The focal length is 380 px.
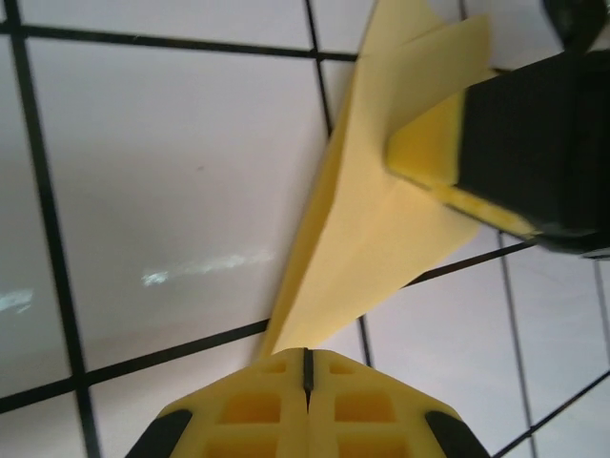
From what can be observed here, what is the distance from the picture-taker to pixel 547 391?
0.216m

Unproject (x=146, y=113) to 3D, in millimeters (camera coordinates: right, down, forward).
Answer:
(-50, -38, 120)

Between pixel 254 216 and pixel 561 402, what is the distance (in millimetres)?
220

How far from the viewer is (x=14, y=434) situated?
0.323 feet

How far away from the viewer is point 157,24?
0.123m

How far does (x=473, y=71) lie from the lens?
0.660 ft

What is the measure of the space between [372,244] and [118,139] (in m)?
0.103

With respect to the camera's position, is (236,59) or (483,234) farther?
(483,234)

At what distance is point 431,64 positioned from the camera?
7.30 inches

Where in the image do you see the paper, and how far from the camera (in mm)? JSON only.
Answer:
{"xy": [361, 239], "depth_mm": 157}

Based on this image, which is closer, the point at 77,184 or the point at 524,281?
the point at 77,184

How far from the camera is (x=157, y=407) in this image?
0.380 ft

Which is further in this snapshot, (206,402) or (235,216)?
(235,216)

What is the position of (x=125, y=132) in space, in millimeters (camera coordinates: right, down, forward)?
(-55, -31, 116)

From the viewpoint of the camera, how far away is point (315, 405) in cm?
6.5

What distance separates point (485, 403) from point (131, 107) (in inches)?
8.10

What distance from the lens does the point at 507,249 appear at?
20.6 centimetres

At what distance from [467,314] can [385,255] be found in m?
0.060
